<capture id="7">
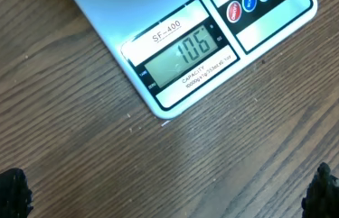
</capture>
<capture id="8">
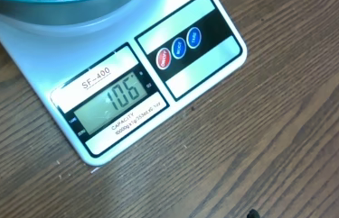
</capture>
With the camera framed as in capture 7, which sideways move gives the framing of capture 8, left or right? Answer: right
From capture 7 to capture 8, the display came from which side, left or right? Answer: right
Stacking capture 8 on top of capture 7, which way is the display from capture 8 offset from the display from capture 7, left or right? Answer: left
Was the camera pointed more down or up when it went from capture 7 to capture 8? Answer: up
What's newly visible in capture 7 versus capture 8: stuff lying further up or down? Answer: down
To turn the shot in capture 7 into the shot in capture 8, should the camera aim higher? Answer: yes
